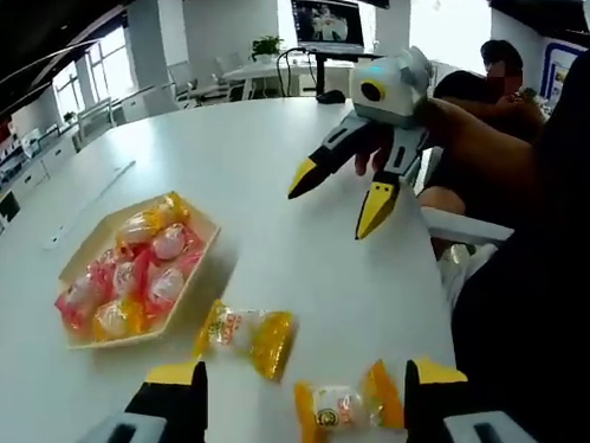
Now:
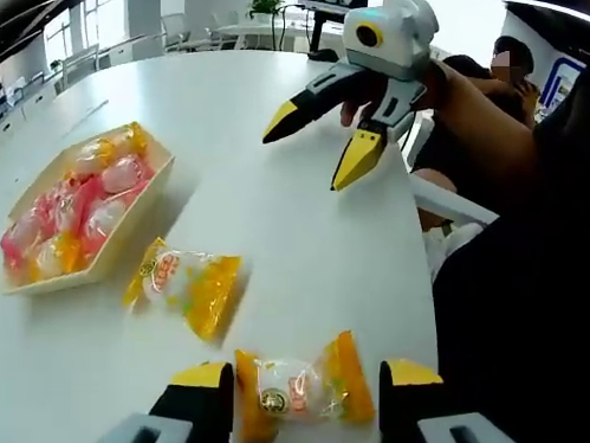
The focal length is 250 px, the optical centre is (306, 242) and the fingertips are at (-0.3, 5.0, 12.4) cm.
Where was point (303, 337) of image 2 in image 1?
[346, 368]
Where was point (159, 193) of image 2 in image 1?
[208, 259]
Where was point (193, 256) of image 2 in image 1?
[251, 313]
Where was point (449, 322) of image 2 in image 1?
[470, 342]
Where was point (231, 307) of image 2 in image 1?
[286, 351]
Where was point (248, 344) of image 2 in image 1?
[303, 377]
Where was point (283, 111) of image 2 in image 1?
[303, 169]
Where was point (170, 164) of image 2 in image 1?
[217, 234]
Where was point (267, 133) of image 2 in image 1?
[292, 189]
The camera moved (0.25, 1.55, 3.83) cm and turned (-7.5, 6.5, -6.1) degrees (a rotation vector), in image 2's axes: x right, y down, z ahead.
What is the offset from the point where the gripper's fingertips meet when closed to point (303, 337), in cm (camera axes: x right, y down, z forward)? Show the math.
Same point in image 1: (346, 368)
Lens distortion: too large to triangulate
Depth by eye ≈ 13.6 cm
Right of the camera ≈ -0.1 cm
Down from the camera ≈ 5.5 cm
From the fingertips = (right, down, depth) − fingertips = (-0.1, 5.5, 13.6) − (-0.3, 5.0, 12.4) = (0.2, 0.5, 1.2) cm
Would closing now pinch that exact spot? maybe
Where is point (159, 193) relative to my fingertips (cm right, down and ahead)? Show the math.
Same point in image 1: (208, 259)
Lens distortion: too large to triangulate
Depth by eye ≈ 17.6 cm
Right of the camera ≈ -12.0 cm
Down from the camera ≈ -4.0 cm
From the fingertips = (right, down, depth) − fingertips = (-12.0, -4.0, 17.6) − (-0.3, 5.0, 12.4) = (-11.7, -9.0, 5.2) cm
Would closing now pinch that exact spot? no
